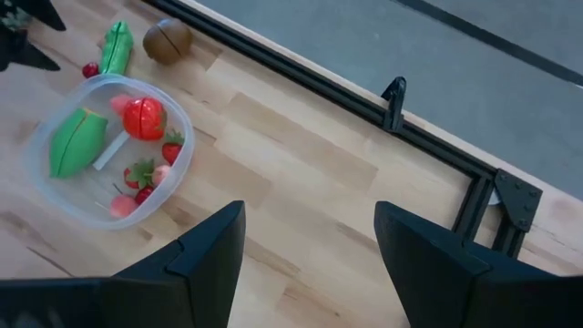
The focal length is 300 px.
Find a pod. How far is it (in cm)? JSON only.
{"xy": [115, 47], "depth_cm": 39.7}
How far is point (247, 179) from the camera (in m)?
0.385
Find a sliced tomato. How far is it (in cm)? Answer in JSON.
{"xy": [145, 117], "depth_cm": 34.5}
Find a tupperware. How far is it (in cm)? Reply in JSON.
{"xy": [41, 141], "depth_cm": 34.0}
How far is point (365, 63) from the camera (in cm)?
135.3
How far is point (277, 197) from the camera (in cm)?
38.0
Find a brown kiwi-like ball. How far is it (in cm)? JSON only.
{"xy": [167, 41], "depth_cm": 38.5}
